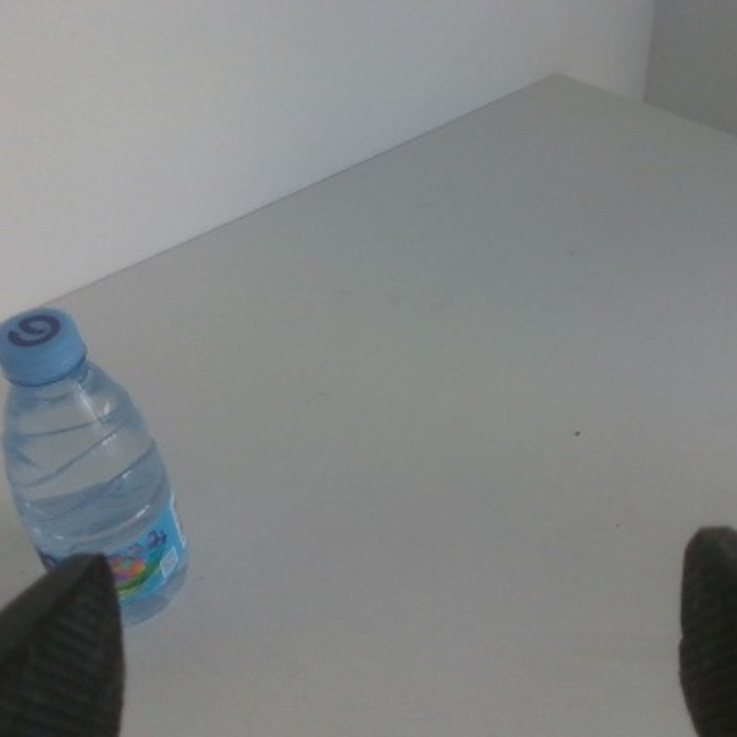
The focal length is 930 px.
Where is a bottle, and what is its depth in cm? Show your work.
Location: (87, 471)
Edges: (11, 490), (155, 443)
Size in pixels = sqrt((155 - 11)**2 + (490 - 443)**2) = 151 px
Real size ~ 5.9 cm
Depth = focal length * real size / size in pixels = 930 * 5.9 / 151 = 36.3 cm
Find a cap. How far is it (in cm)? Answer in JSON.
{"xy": [37, 338], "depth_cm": 35.3}
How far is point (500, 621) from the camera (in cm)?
43.2
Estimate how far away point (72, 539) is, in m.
0.38
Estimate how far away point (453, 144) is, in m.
0.79
